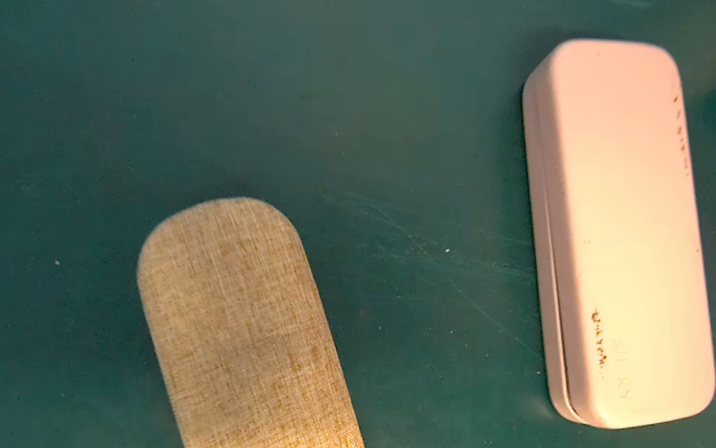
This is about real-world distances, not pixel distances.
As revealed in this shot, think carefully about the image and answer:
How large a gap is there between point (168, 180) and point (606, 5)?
0.238 m

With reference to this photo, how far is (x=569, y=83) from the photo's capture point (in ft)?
0.707

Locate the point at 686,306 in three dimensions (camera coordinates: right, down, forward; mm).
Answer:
(147, 35, 206)

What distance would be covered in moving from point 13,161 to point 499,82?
218 mm

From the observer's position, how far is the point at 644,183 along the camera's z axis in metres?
0.213

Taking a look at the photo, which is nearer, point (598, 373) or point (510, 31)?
point (598, 373)

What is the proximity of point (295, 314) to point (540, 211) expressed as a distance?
12.2cm

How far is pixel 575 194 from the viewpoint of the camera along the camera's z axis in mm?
205

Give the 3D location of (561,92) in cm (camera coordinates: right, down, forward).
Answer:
(8.9, -5.2, 21.4)

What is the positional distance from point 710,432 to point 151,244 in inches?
10.97

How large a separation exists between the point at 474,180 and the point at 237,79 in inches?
4.61

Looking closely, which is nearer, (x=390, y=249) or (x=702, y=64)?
(x=390, y=249)

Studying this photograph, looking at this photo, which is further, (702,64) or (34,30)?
(702,64)

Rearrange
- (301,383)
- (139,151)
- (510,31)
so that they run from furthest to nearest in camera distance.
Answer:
(510,31), (139,151), (301,383)

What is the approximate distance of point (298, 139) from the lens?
222 millimetres

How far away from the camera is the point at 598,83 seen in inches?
8.62

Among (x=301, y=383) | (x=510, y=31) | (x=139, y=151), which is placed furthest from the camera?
(x=510, y=31)

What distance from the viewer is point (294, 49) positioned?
22.9 centimetres

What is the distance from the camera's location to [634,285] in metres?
0.202

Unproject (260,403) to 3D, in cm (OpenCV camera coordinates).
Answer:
(-3.5, 6.1, 16.5)

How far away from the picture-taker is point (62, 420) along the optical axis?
0.183m

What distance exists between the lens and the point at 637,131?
0.218 m

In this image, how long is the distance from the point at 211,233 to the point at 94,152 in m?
0.070
